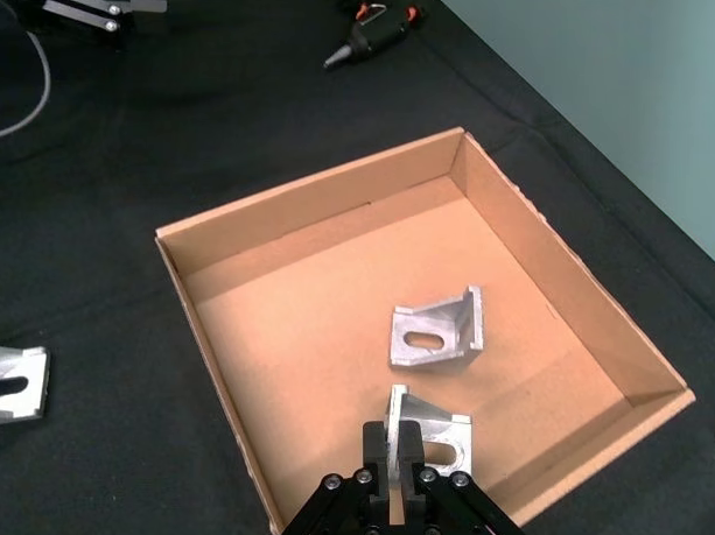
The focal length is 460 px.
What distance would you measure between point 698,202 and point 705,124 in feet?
0.17

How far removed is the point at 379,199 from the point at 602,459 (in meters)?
0.20

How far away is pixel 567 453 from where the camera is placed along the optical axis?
0.780 ft

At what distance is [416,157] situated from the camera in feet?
0.98

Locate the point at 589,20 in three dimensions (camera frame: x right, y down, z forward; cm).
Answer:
(17.4, -18.6, 34.4)

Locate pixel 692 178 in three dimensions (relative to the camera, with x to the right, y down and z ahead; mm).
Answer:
(235, -62, 320)

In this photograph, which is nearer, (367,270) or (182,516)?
(182,516)

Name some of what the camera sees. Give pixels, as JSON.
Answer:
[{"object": "held angle iron", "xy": [441, 438]}]

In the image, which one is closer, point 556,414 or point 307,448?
point 307,448

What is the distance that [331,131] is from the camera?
0.35 meters

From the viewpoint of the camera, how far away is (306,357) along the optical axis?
0.25m

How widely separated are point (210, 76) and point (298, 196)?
0.543 ft

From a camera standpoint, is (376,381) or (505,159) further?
(505,159)

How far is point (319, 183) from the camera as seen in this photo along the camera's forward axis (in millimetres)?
271

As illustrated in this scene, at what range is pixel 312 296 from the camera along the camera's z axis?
27.2 centimetres

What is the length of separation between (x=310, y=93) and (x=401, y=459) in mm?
303

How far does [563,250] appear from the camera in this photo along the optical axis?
0.865ft

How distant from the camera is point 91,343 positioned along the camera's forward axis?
0.24 meters
